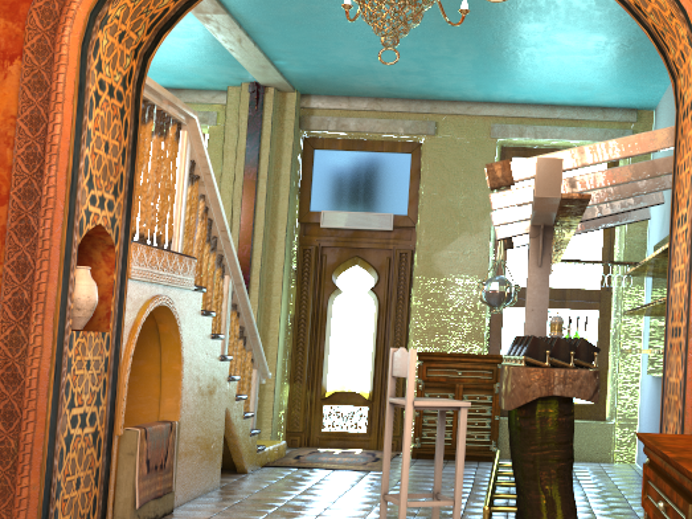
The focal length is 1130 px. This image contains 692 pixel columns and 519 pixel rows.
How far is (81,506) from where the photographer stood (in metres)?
7.22

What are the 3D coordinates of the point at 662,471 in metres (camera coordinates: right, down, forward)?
(1.15, 0.77, 3.92)

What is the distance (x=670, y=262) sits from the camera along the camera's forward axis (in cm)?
714

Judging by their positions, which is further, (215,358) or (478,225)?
(478,225)

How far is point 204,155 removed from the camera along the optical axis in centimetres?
947

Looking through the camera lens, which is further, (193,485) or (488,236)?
(488,236)

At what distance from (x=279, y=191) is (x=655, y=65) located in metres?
4.90

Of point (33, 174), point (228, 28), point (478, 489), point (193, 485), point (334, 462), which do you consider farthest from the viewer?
point (334, 462)

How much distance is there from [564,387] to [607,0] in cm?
396

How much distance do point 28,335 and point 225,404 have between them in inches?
159

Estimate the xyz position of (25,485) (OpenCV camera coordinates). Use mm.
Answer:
(-1695, 1237, 6510)

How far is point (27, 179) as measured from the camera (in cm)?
672

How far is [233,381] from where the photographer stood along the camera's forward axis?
10.8 m

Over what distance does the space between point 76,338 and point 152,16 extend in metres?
2.12

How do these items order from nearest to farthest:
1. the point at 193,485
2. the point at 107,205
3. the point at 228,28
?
the point at 107,205
the point at 193,485
the point at 228,28

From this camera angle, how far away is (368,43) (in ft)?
38.7

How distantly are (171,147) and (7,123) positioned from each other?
2.20 metres

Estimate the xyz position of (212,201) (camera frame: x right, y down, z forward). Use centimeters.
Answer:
(-111, -49, 994)

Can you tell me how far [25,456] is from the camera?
6.52 metres

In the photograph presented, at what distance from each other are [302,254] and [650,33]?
779 cm

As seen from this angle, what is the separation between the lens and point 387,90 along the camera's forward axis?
13933 millimetres

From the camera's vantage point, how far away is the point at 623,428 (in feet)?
44.7

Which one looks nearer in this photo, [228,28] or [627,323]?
[228,28]
